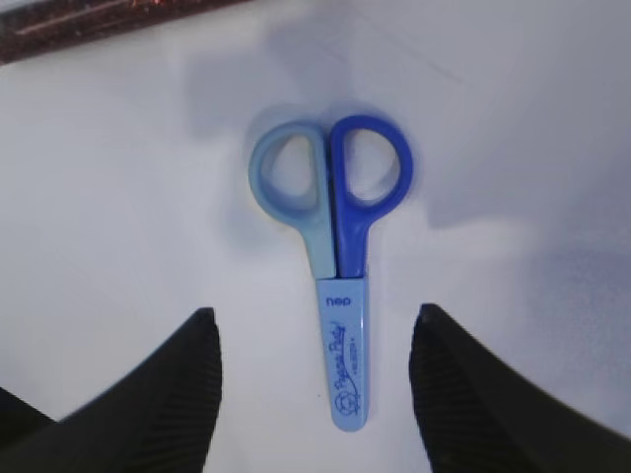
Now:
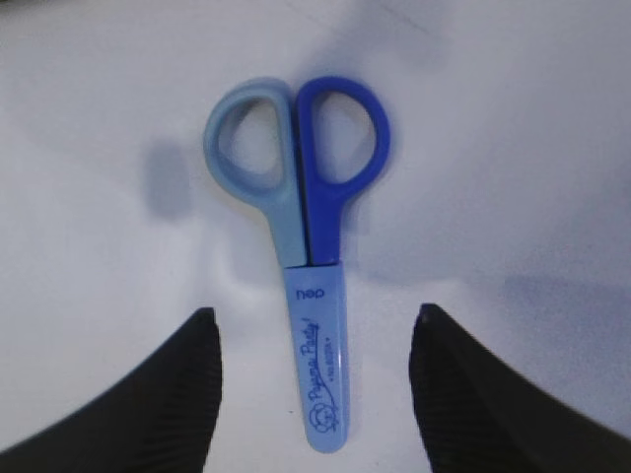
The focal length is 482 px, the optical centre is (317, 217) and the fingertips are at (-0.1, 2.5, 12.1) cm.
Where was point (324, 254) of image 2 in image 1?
[352, 268]
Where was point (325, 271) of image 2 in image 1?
[352, 283]
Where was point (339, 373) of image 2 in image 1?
[362, 368]
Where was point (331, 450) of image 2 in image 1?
[353, 429]
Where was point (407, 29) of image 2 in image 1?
[425, 64]
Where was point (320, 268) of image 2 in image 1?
[348, 280]
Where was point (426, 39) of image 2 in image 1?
[442, 74]
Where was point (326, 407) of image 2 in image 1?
[350, 395]
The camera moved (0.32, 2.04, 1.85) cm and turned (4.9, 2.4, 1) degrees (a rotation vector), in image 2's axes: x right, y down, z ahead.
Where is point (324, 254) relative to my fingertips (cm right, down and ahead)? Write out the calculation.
Match in image 1: (352, 268)
Lens distortion: small
Corrected for the turn = (352, 268) rotated by (-4.9, -2.4, -1) degrees = (333, 310)
Shift in y = 310 - 254 = 56 px
Pixels from centre = 310 - 217 = 93 px
Depth = (focal length × move down - pixels from centre × move ahead) / shift = (482 × 2.04 - 93 × 1.85) / 56 = (983.28 - 172.05) / 56 = 811.23 / 56 = 14.5 cm
Right of the camera = (x - centre x) × depth / focal length = (324 - 317) × 14.5 / 482 = 0.2 cm
Down from the camera = (y - centre y) × depth / focal length = (254 - 217) × 14.5 / 482 = 1.1 cm
From the fingertips = (right, down, depth) - fingertips = (0.2, 1.1, 14.5) - (-0.1, 2.5, 12.1) = (0.3, -1.4, 2.4) cm
Between the fingers? no
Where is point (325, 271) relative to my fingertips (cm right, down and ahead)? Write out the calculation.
Match in image 1: (352, 283)
Lens distortion: small
Corrected for the turn = (352, 283) rotated by (-4.9, -2.4, -1) degrees = (334, 325)
Shift in y = 325 - 271 = 54 px
Pixels from centre = 325 - 217 = 108 px
Depth = (focal length × move down - pixels from centre × move ahead) / shift = (482 × 2.04 - 108 × 1.85) / 54 = (983.28 - 199.8) / 54 = 783.48 / 54 = 14.5 cm
Right of the camera = (x - centre x) × depth / focal length = (325 - 317) × 14.5 / 482 = 0.2 cm
Down from the camera = (y - centre y) × depth / focal length = (271 - 217) × 14.5 / 482 = 1.6 cm
From the fingertips = (right, down, depth) - fingertips = (0.2, 1.6, 14.5) - (-0.1, 2.5, 12.1) = (0.3, -0.9, 2.4) cm
Between the fingers? no
